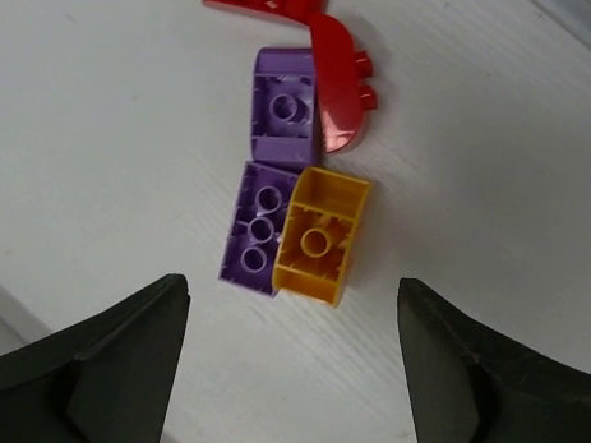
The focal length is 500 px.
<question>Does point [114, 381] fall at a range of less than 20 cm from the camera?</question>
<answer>yes</answer>
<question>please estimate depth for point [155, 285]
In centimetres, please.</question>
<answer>13.5</answer>
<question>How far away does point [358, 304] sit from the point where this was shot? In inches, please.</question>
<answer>10.5</answer>
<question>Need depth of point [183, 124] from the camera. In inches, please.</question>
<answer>11.1</answer>
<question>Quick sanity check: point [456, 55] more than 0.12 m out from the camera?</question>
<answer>yes</answer>
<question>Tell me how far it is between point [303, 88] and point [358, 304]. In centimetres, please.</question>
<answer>11.5</answer>
